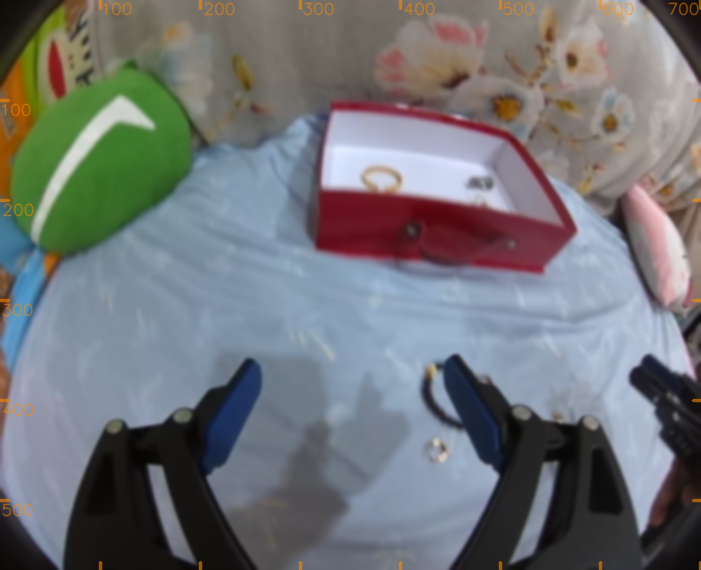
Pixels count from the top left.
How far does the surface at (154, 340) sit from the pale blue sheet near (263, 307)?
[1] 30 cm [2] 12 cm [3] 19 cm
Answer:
2
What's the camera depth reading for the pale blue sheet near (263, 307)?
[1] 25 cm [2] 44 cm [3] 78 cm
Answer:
1
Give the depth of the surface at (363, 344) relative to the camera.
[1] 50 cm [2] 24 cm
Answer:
2
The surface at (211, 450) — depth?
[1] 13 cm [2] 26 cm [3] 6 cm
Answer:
3
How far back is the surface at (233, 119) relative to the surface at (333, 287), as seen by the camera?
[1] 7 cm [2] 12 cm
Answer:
2
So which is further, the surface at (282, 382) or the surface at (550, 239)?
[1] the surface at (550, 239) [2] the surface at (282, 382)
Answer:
1
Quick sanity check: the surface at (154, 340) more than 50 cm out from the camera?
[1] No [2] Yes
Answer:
1
